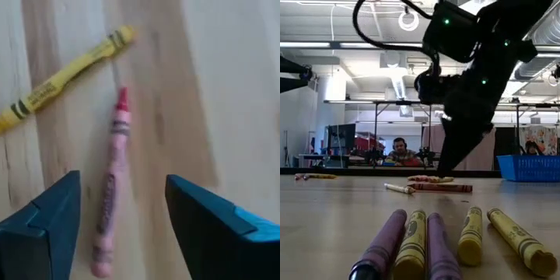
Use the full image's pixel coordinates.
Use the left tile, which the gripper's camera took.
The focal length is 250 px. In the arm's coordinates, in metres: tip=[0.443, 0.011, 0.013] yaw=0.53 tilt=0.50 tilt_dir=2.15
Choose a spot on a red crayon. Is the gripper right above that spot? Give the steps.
Red crayon: at (112, 187)
Spot straight below the gripper: (127, 182)
Offset right in the image ≈ -0.007 m
Offset up in the image ≈ -0.002 m
Image right, in the arm's axes = (cos(yaw), sin(yaw)) = (cos(0.53), sin(0.53)) = (0.863, 0.506)
Image up, in the arm's axes = (-sin(yaw), cos(yaw)) = (-0.506, 0.863)
Move = offset right · image right + offset up · image up = -0.007 · (0.863, 0.506) + (-0.002) · (-0.506, 0.863) = (-0.005, -0.005) m
New position = tip + move = (0.443, 0.011) + (-0.005, -0.005) = (0.438, 0.006) m
Distance to move = √((-0.005)² + (-0.005)²) = 0.007 m
Lined up (within 0.02 m)? 0.007 < 0.02, so yes
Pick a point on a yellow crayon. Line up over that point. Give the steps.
Yellow crayon: at (59, 81)
Spot straight below the gripper: (127, 182)
Offset right in the image ≈ -0.034 m
Offset up in the image ≈ 0.051 m
Image right, in the arm's axes = (cos(yaw), sin(yaw)) = (cos(0.53), sin(0.53)) = (0.863, 0.506)
Image up, in the arm's axes = (-sin(yaw), cos(yaw)) = (-0.506, 0.863)
Move = offset right · image right + offset up · image up = -0.034 · (0.863, 0.506) + 0.051 · (-0.506, 0.863) = (-0.055, 0.027) m
New position = tip + move = (0.443, 0.011) + (-0.055, 0.027) = (0.388, 0.038) m
Distance to move = √((-0.055)² + 0.027²) = 0.061 m
Lined up to begin with (within 0.02 m)? 0.061 ≥ 0.02, so no
